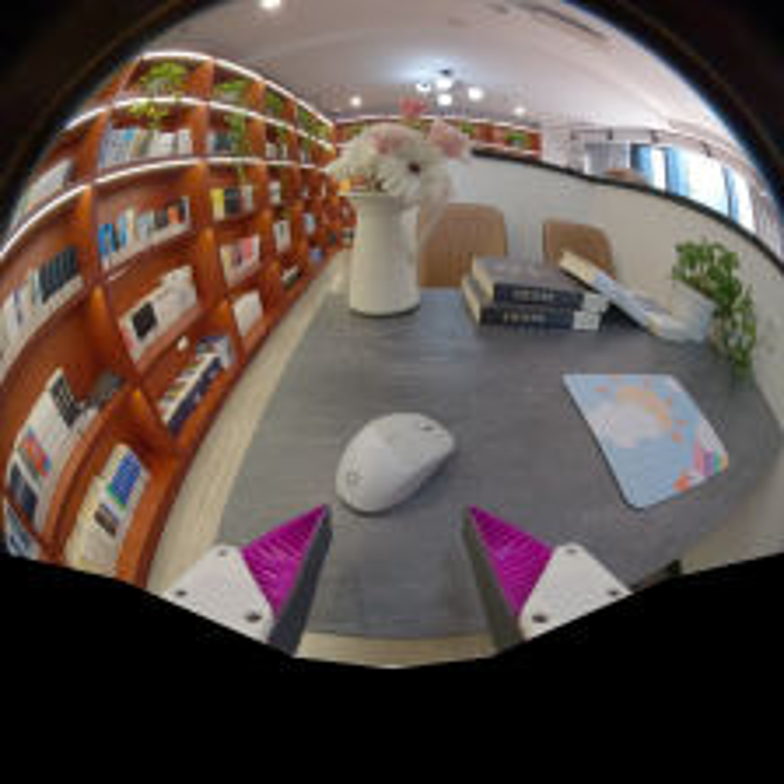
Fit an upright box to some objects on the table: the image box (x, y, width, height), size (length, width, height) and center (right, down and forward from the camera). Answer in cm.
white computer mouse: [336, 413, 119, 98], [9.6, 5.8, 4.1], [0.3, 5.7, 24.2] cm

